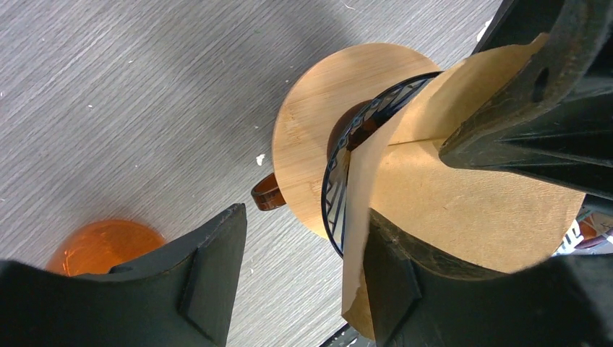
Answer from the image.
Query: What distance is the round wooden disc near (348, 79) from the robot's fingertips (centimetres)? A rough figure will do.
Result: 8 centimetres
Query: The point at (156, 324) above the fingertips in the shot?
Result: no
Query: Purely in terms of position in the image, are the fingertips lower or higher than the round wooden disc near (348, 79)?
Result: lower
